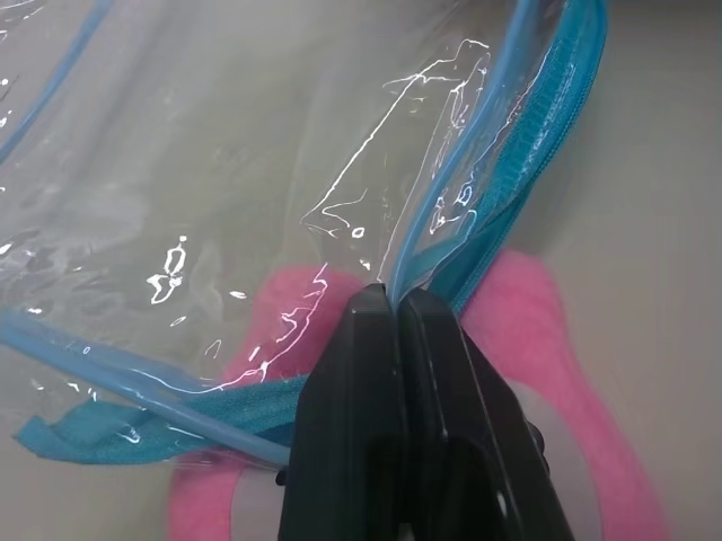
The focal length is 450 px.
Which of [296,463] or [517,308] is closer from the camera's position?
[296,463]

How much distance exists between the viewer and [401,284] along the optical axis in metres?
0.08

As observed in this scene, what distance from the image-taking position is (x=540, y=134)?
10.3 centimetres

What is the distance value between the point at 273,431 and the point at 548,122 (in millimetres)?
91

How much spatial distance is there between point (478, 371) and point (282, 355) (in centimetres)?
4.9

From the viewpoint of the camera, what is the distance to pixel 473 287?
3.80 inches

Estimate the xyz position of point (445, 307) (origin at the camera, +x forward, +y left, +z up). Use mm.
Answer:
(78, -15, -6)

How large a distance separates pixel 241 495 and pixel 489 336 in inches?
2.30

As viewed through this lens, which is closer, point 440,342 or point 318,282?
point 440,342

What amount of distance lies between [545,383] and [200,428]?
0.07 metres

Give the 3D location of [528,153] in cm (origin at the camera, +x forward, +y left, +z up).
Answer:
(10.2, -3.9, 2.7)

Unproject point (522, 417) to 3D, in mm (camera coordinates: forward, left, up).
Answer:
(61, -22, -20)

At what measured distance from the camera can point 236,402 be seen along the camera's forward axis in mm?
88

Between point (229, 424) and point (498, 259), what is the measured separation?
69mm

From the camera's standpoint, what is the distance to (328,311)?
100 mm

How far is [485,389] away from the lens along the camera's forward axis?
2.48 inches

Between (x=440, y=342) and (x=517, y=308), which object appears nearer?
(x=440, y=342)

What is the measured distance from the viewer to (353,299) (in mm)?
80

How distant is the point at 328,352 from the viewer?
0.07 meters

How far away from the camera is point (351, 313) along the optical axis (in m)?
0.07

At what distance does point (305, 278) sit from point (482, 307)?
4.2 cm
